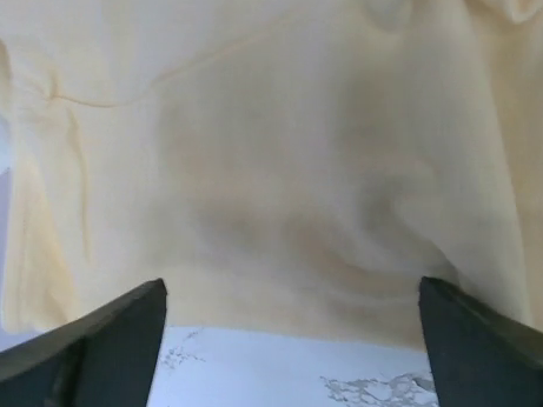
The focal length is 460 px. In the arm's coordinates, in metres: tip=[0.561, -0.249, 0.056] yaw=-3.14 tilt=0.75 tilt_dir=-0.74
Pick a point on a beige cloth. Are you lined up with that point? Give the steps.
Beige cloth: pixel (287, 133)
Spot straight below the gripper: (329, 261)
Error right in the image ~ -0.014 m
Error up in the image ~ 0.046 m
Image right, in the arm's axes = (cos(yaw), sin(yaw)) = (cos(-3.14), sin(-3.14)) = (-1.000, -0.002)
Image up, in the arm's axes = (-sin(yaw), cos(yaw)) = (0.002, -1.000)
Move = error right * image right + error up * image up = -0.014 * (-1.000, -0.002) + 0.046 * (0.002, -1.000) = (0.014, -0.046) m
Target = tip + move = (0.561, -0.249) + (0.014, -0.046) = (0.575, -0.295) m
Length of the move = sqrt(0.014**2 + (-0.046)**2) = 0.048 m
Lined up (within 0.02 m)? 0.048 >= 0.02, so no
